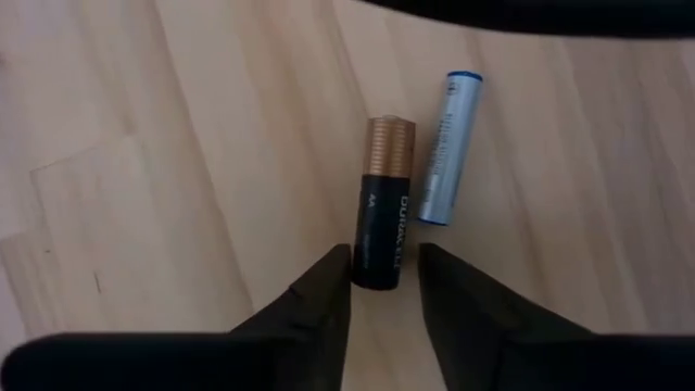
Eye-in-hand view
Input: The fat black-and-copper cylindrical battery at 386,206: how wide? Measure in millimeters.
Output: 12 millimeters
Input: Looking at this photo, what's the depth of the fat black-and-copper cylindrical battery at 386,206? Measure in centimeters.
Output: 8.6 centimeters
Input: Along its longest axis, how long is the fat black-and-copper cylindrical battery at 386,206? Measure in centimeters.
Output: 4.3 centimeters
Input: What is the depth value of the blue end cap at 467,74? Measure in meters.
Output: 0.085 meters
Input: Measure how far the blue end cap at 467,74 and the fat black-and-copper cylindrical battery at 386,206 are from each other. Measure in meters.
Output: 0.038 meters
